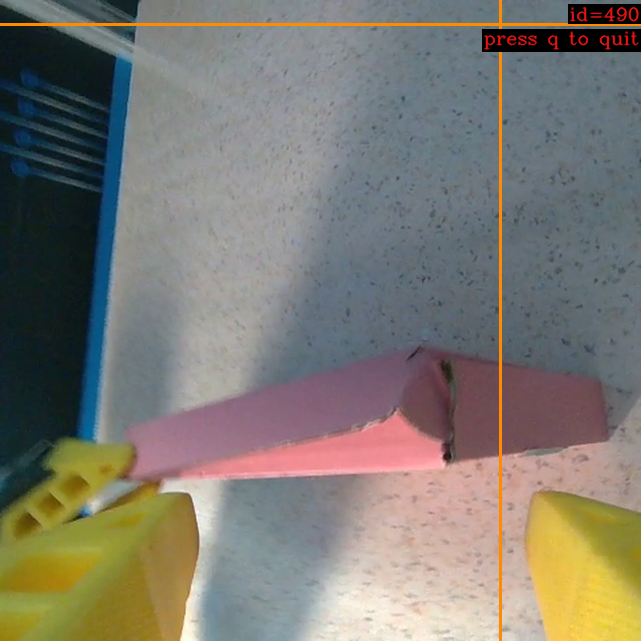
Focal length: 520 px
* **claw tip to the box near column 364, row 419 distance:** 2 inches.
